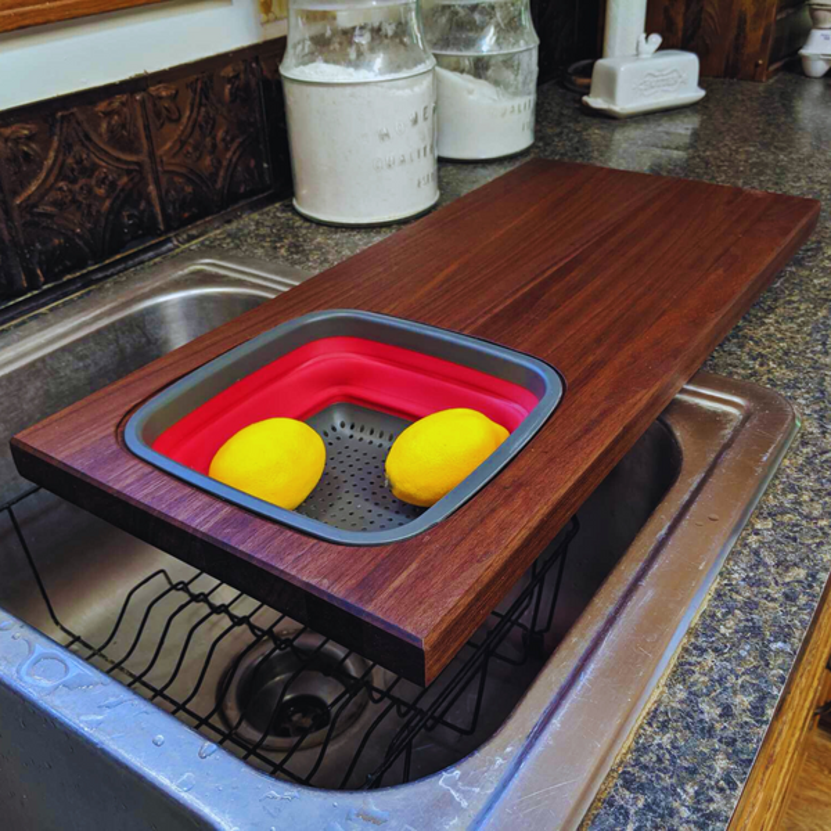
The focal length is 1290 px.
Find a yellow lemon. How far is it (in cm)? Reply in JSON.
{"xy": [441, 453], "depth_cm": 78.1}
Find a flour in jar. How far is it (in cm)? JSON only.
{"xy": [362, 143], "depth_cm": 108.1}
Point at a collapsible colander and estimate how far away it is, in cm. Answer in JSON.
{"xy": [345, 414], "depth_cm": 90.6}
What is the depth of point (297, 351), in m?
0.898
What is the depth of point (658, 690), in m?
0.690
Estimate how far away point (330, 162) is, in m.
1.105
